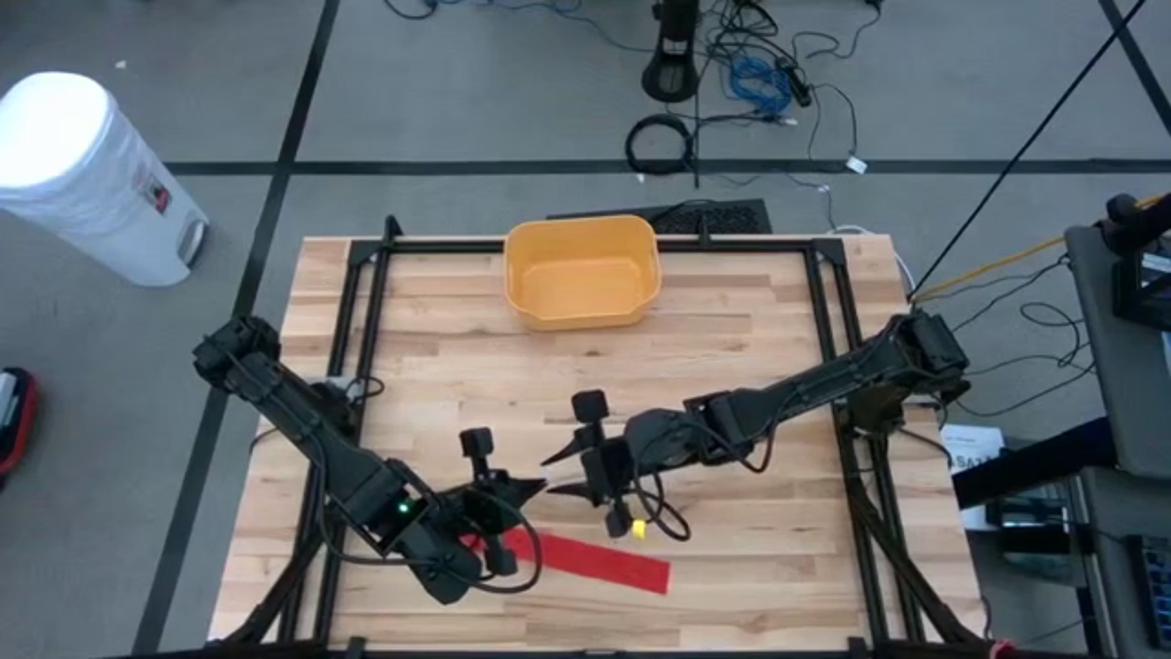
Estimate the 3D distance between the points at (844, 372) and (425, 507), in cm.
48.5
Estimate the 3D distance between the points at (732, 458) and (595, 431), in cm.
17.7
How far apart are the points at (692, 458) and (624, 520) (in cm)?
11.5
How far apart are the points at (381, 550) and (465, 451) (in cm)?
15.9
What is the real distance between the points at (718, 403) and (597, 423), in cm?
15.8
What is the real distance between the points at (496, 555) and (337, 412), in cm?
37.9
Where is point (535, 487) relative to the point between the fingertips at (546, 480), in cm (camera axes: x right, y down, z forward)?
-1.3, 0.4, -2.1
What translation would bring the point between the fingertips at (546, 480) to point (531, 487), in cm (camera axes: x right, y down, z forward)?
-1.8, 0.4, -2.2
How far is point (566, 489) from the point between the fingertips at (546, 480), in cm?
3.8
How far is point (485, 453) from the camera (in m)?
0.704
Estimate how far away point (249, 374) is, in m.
0.618
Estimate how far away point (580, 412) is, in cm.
73.7
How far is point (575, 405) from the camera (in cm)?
74.0
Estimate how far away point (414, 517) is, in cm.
62.1
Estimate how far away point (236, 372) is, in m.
0.620
